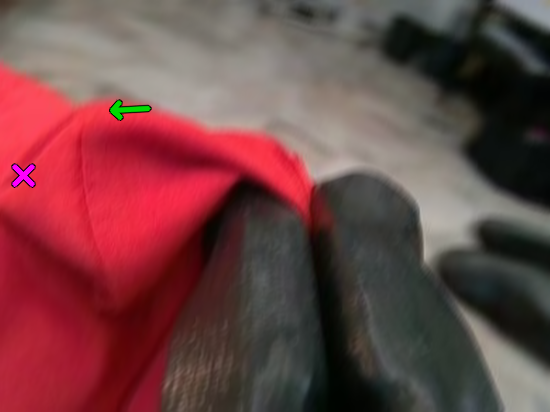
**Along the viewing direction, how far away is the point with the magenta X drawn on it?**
3.2 inches.

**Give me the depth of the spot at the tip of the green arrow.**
3.1 inches.

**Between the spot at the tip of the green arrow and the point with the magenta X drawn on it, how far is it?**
0.6 inches.

